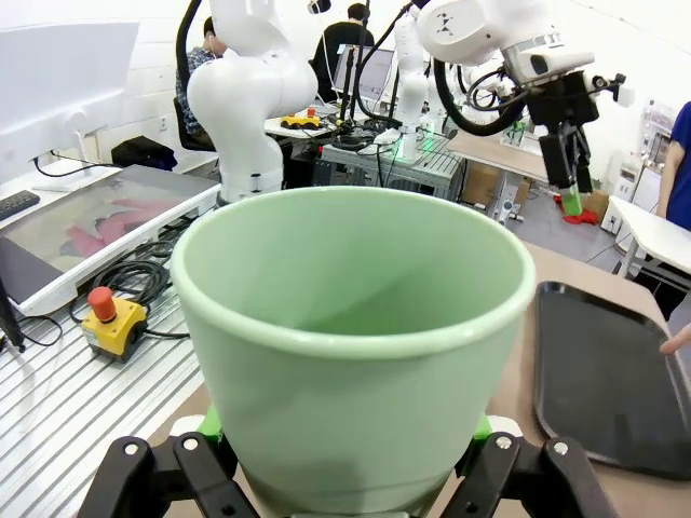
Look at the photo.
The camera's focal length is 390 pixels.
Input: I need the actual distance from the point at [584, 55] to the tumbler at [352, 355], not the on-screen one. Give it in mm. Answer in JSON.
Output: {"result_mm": 443}
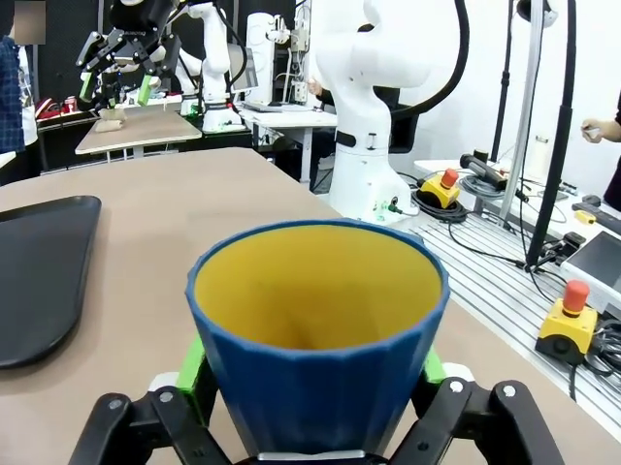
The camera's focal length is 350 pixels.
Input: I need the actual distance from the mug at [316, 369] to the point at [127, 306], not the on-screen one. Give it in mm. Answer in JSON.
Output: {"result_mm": 246}
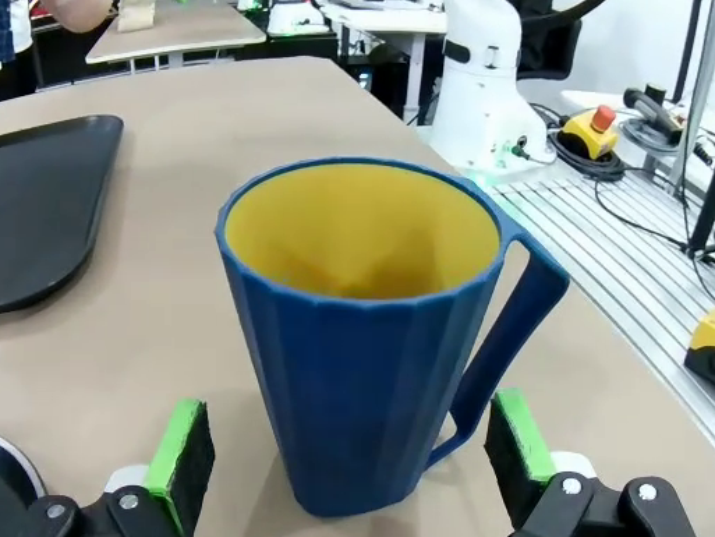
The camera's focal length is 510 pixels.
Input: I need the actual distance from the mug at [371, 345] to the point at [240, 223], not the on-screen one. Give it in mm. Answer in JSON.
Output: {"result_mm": 57}
